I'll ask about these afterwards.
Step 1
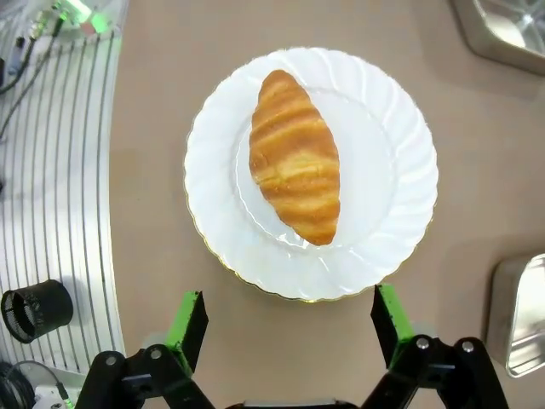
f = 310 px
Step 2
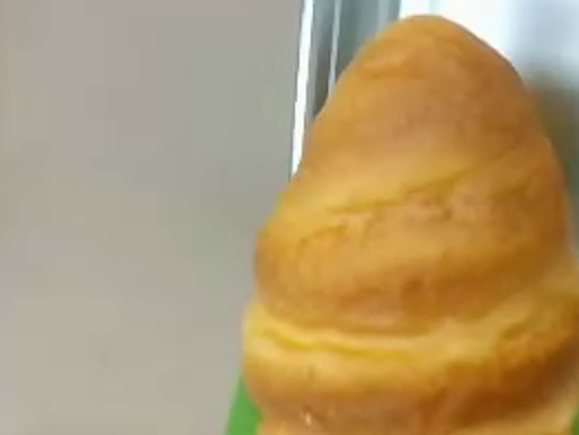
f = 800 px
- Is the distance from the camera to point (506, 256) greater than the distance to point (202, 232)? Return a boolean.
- false
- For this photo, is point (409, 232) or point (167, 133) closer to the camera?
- Point (409, 232) is nearer the lens.
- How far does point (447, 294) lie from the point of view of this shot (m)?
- Somewhere near 0.100m.
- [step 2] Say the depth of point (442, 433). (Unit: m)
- Close to 0.100m.
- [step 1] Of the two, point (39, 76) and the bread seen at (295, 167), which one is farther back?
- Point (39, 76).
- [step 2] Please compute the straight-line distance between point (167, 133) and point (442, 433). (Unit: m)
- 0.212m
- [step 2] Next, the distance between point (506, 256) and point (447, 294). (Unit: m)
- Roughly 0.009m.
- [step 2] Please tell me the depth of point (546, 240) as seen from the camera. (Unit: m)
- 0.106m, roughly.
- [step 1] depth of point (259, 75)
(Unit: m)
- 0.257m.
